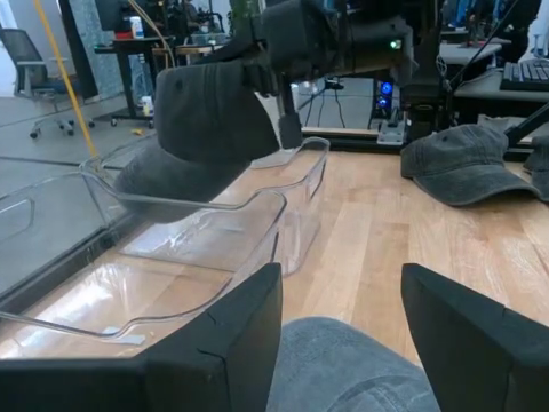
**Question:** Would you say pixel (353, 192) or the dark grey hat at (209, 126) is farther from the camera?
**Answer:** Pixel (353, 192).

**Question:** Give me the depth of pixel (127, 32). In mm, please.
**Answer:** 3885 millimetres.

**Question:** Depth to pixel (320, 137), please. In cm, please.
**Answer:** 81.6 centimetres.

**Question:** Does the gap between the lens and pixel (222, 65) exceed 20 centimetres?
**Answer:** Yes.

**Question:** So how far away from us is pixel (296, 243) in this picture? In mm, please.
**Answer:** 449 millimetres.

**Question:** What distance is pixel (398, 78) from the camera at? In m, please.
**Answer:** 0.361 metres.

